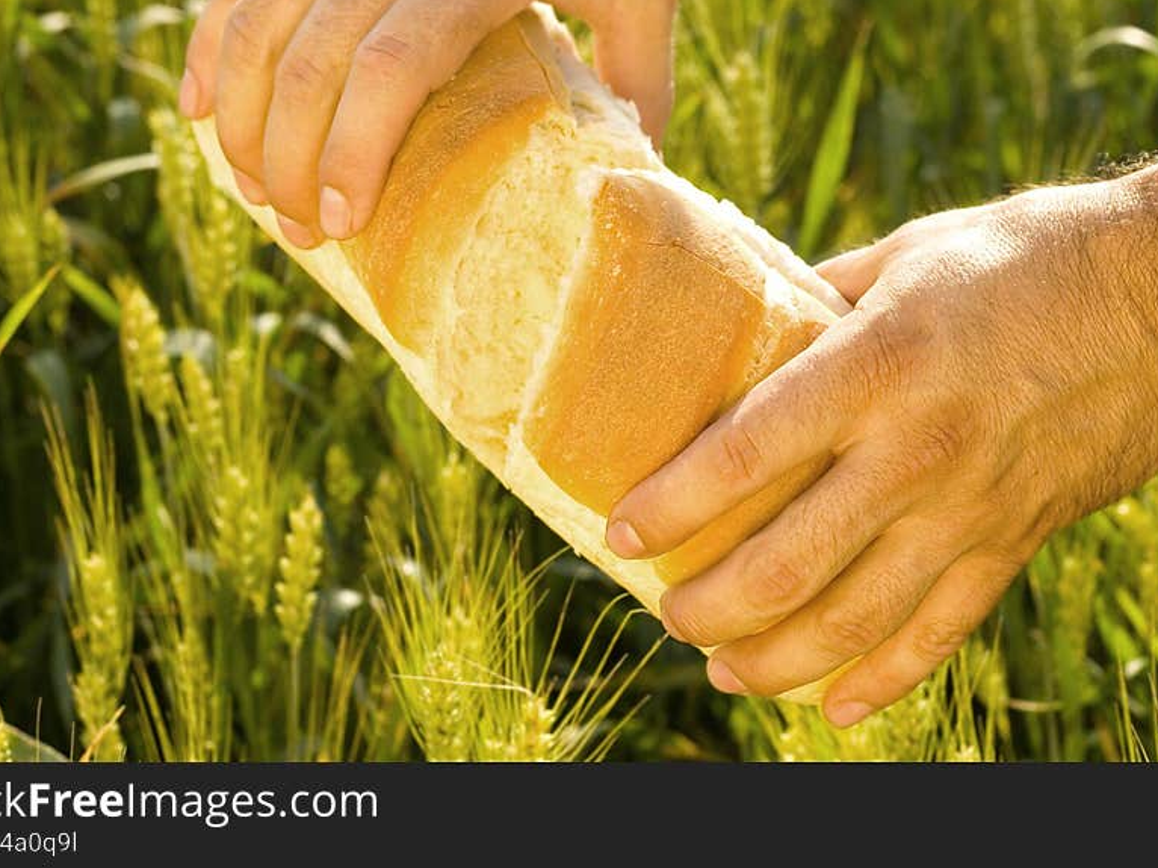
- the green grass blade at <833, 153> span across: 1.2 cm.
- measured depth of the green grass blade at <833, 153>: 109.2 cm.
- straight-line distance the green grass blade at <833, 153> to the loaf of bread at <564, 291>: 31.6 cm.
- the loaf of bread aperture needed: 10.5 cm.
